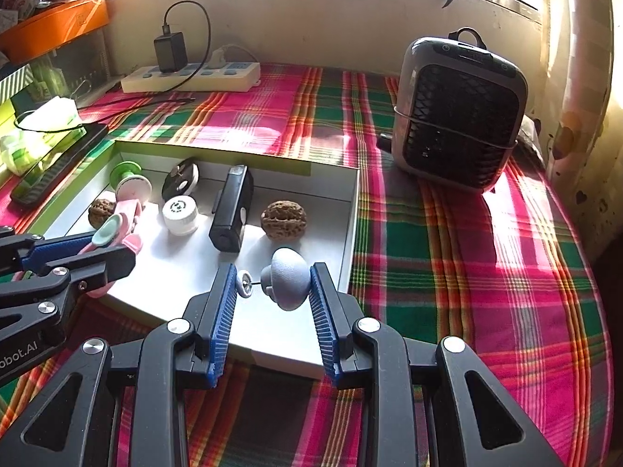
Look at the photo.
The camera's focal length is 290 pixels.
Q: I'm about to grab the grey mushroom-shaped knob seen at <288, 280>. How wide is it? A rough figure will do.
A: 2 cm
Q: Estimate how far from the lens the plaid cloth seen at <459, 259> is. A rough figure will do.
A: 18 cm
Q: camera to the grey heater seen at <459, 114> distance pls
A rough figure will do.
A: 19 cm
